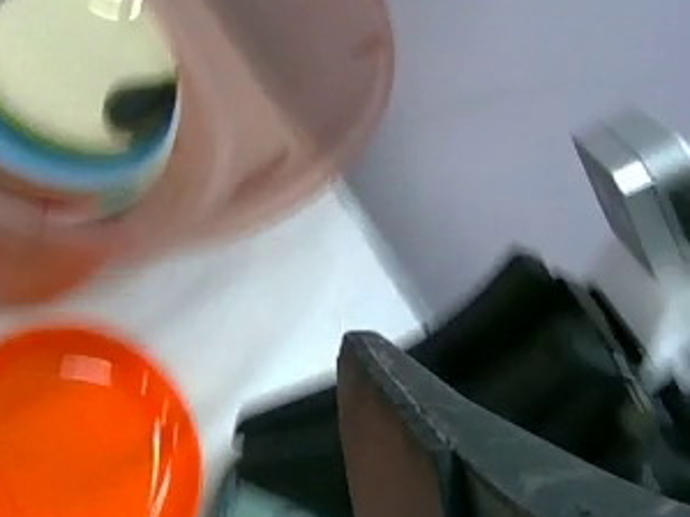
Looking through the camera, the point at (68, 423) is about 0.483 m away.
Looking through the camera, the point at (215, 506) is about 0.530 m away.
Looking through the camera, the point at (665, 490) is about 0.277 m away.
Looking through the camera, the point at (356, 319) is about 0.684 m away.
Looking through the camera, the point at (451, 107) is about 0.725 m away.
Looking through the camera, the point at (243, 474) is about 0.292 m away.
